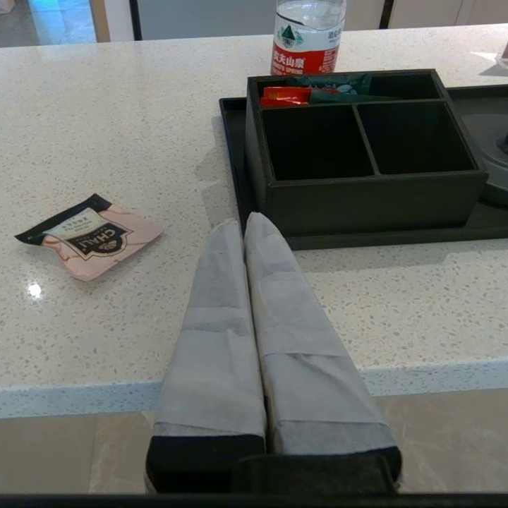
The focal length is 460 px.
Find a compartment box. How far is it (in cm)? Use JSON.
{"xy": [364, 166], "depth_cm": 33.9}
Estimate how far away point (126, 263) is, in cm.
36.6
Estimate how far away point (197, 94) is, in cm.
56.1
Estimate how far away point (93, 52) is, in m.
0.664
